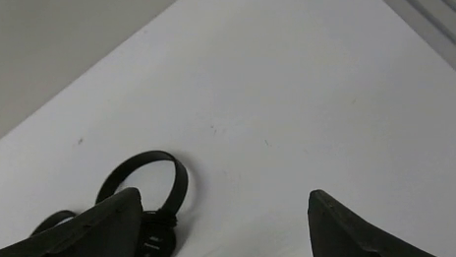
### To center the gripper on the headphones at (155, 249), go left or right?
left

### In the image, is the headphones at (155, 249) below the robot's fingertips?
yes

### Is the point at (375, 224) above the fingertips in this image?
no

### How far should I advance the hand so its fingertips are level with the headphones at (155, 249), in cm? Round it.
14 cm

